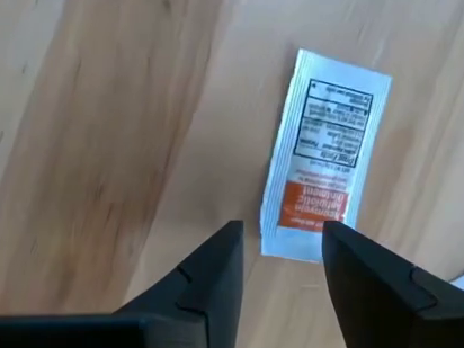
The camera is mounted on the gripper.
From the fingertips, how would one move along the gripper's axes to arrive at the white packet at (x=335, y=103)? In meters, please. A rough figure will do. Right by 0.02 m, up by 0.03 m, forward by 0.02 m.
